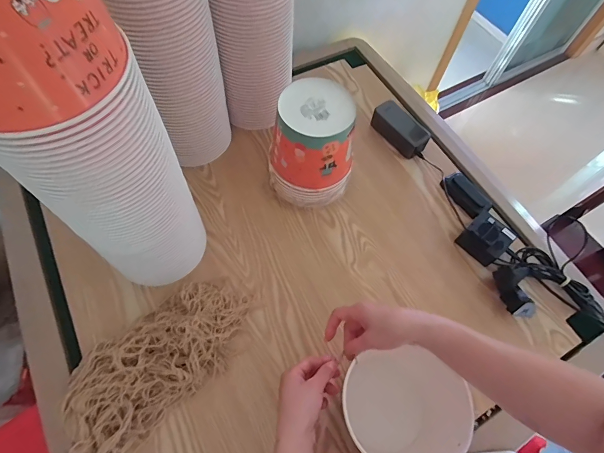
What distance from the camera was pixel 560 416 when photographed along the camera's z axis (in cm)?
36.5

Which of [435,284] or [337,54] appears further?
[337,54]

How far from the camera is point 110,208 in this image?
422mm

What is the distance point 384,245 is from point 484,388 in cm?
33.2

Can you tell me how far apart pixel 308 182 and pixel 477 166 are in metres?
0.411

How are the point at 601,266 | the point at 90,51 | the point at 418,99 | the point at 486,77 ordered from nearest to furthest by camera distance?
the point at 90,51 < the point at 418,99 < the point at 601,266 < the point at 486,77

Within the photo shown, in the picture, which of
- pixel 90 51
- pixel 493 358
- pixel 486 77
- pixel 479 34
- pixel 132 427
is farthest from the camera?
pixel 479 34

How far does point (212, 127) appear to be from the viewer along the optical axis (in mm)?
691

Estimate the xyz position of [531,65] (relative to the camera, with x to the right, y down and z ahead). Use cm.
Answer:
(129.5, -90.7, 204.0)

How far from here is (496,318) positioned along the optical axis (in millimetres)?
632

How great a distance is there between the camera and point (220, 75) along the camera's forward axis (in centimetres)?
66.5

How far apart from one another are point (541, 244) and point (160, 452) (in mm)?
786

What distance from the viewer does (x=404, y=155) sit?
2.603ft

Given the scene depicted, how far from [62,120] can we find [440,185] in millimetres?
672

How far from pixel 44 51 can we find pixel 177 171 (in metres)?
0.274

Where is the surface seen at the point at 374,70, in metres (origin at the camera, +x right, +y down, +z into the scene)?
(0.184, -0.396, 0.917)

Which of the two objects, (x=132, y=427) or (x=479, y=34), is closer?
(x=132, y=427)

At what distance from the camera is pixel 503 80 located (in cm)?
204.5

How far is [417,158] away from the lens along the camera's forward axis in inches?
30.91

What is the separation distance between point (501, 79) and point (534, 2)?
16.35 inches

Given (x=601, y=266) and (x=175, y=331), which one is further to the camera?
(x=601, y=266)

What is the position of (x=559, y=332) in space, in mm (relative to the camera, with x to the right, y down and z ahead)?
(463, 189, 649)

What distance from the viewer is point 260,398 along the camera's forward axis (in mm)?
563
